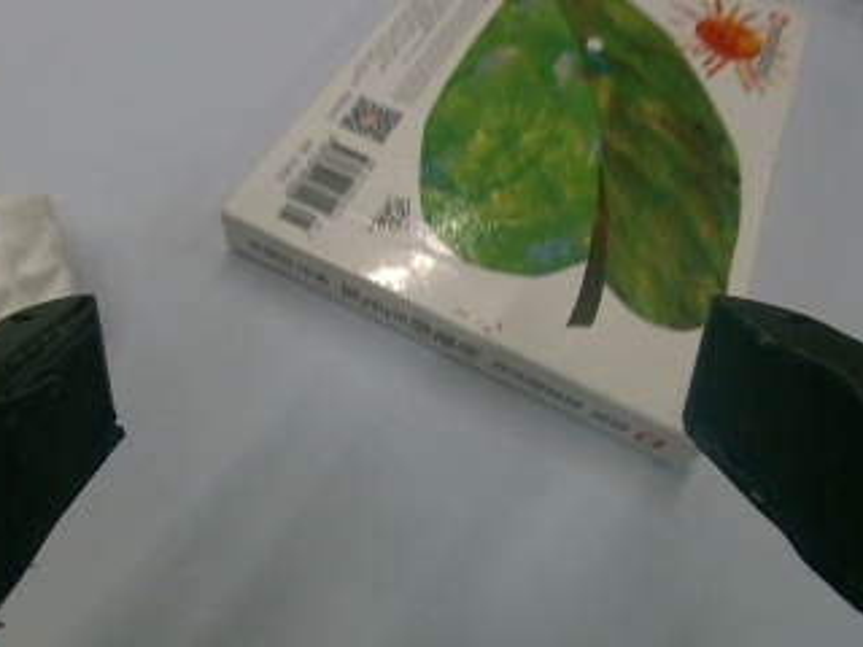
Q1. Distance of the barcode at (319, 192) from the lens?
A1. 15.4 cm.

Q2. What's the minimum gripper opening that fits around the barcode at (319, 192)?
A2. 1.3 cm.

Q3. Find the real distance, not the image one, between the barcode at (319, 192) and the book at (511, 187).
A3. 5.2 cm.

